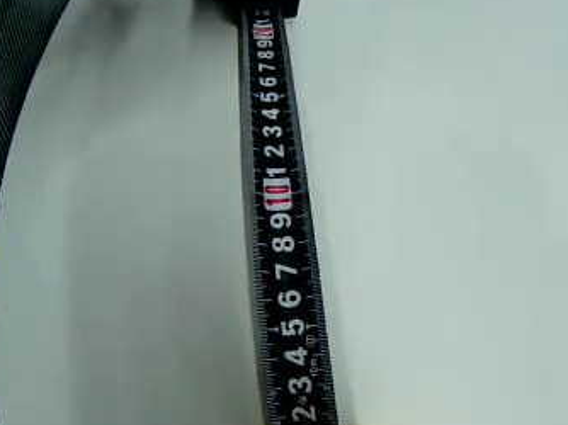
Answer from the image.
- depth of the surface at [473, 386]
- Looks like 11 centimeters.
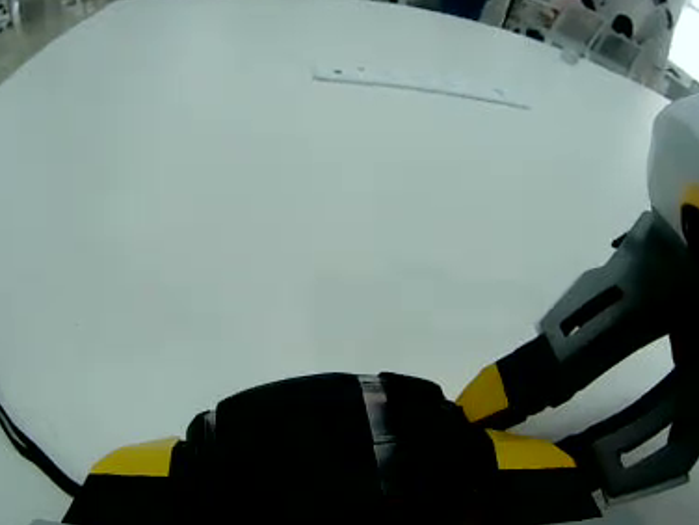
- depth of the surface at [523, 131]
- Looks like 41 centimeters.
